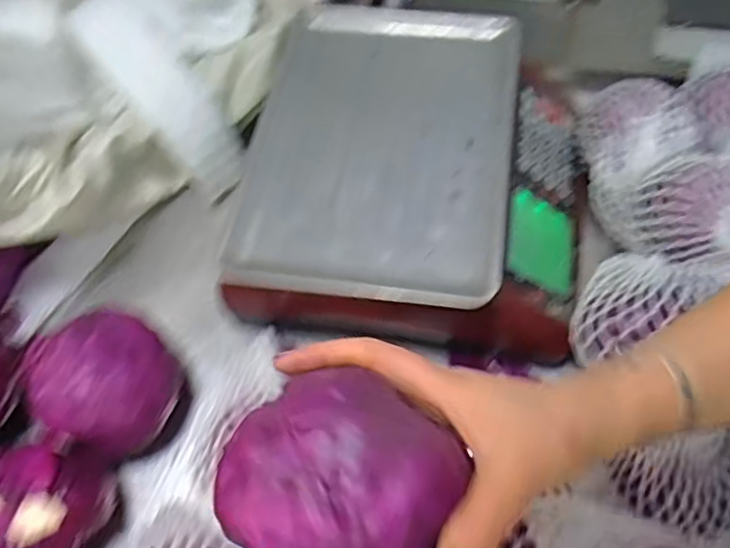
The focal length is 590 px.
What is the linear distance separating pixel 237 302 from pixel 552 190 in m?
0.337

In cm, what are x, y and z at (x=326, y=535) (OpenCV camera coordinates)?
(-1.4, 9.7, 22.3)

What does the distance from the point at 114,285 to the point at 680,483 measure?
586 mm

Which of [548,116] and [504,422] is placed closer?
[504,422]

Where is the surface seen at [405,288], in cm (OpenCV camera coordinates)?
(3.5, 1.2, 50.1)

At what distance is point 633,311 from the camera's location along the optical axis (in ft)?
1.613

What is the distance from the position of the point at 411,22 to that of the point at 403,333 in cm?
32.9

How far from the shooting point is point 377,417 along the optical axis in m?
0.248

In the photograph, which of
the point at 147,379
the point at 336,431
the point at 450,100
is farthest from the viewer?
the point at 450,100

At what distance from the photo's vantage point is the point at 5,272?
1.943 ft

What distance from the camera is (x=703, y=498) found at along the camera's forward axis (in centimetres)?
42.2

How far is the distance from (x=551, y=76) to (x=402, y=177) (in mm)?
346

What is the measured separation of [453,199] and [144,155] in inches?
13.00

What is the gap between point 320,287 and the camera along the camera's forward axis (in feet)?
1.630

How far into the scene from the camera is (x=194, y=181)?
26.25 inches

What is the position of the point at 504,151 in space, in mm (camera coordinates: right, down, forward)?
(131, -116, 553)

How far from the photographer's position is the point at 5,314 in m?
0.628

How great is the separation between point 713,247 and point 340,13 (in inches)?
17.12

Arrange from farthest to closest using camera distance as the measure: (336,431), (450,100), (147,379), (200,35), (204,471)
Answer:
(200,35) > (450,100) > (147,379) > (204,471) > (336,431)

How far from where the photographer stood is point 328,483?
0.744 feet

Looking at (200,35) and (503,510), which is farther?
(200,35)

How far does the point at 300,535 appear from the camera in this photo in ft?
0.740

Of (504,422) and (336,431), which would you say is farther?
(504,422)
